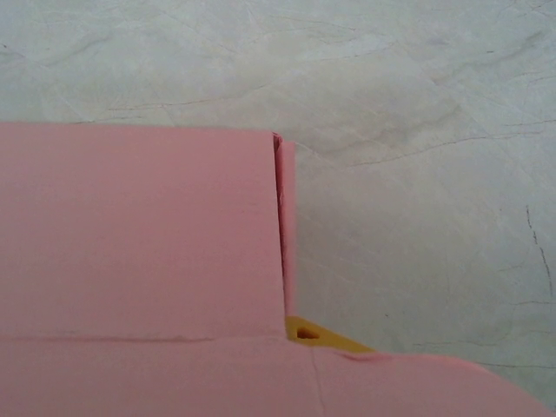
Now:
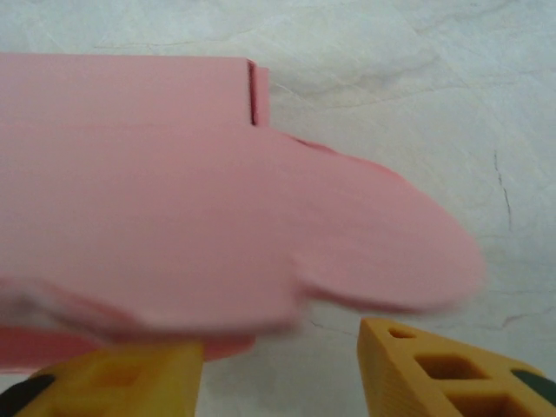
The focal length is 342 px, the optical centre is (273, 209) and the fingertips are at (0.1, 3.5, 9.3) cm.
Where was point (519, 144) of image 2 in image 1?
[551, 198]
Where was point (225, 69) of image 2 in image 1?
[250, 149]
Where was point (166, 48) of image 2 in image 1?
[181, 108]
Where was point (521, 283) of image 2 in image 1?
out of view
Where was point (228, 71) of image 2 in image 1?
[254, 154]
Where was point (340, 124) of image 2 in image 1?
[362, 183]
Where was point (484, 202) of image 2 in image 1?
[520, 264]
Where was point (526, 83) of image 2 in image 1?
[553, 132]
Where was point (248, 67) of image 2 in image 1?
[273, 144]
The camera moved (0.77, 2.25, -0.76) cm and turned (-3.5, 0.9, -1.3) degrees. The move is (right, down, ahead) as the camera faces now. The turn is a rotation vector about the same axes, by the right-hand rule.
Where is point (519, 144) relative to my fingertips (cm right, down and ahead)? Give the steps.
Match in image 1: (551, 198)
Lens distortion: small
Corrected for the turn = (551, 198) rotated by (3.5, -0.9, 1.3) degrees = (543, 183)
Parallax in y = 183 - 144 = 39 px
Pixels from centre = 183 - 209 = -26 px
Depth = (focal length * move down - pixels from centre * move ahead) / parallax = (342 * 2.25 - (-26) * (-0.76)) / 39 = (769.5 - 19.76) / 39 = 749.74 / 39 = 19.2 cm
Right of the camera = (x - centre x) * depth / focal length = (519 - 273) * 19.2 / 342 = 13.8 cm
Down from the camera = (y - centre y) * depth / focal length = (144 - 209) * 19.2 / 342 = -3.6 cm
From the fingertips = (right, down, depth) - fingertips = (13.8, -3.6, 19.2) - (0.1, 3.5, 9.3) = (13.7, -7.1, 9.9) cm
Between the fingers? no
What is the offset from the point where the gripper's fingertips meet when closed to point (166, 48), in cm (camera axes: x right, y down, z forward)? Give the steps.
Match in image 1: (181, 108)
Lens distortion: small
Corrected for the turn = (181, 108) rotated by (3.5, -0.9, 1.3) degrees = (176, 82)
Parallax in y = 82 - 48 = 34 px
Pixels from centre = 82 - 209 = -127 px
Depth = (focal length * move down - pixels from centre * move ahead) / parallax = (342 * 2.25 - (-127) * (-0.76)) / 34 = (769.5 - 96.52) / 34 = 672.98 / 34 = 19.8 cm
Right of the camera = (x - centre x) * depth / focal length = (166 - 273) * 19.8 / 342 = -6.2 cm
Down from the camera = (y - centre y) * depth / focal length = (48 - 209) * 19.8 / 342 = -9.3 cm
From the fingertips = (right, down, depth) - fingertips = (-6.2, -9.3, 19.8) - (0.1, 3.5, 9.3) = (-6.3, -12.8, 10.5) cm
Between the fingers? no
